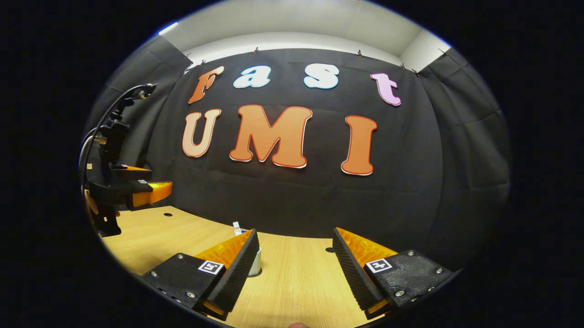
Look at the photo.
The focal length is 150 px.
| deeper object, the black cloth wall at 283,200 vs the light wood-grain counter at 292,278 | The black cloth wall. |
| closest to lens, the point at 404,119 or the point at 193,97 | The point at 404,119. |
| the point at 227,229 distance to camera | 62.9 cm. |
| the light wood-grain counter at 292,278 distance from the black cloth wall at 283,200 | 39.5 cm. |
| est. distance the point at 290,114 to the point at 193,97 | 73.9 cm. |
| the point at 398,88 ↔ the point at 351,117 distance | 46.3 cm. |
